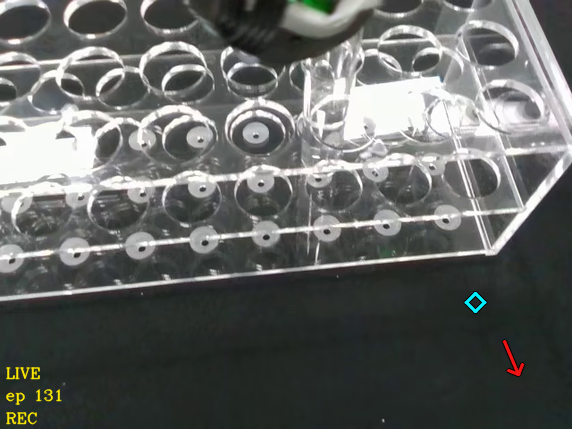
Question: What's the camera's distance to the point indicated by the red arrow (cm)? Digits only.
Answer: 19.1

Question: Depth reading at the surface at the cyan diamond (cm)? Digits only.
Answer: 20.4

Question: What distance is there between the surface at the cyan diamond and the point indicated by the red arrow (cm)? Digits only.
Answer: 2.8

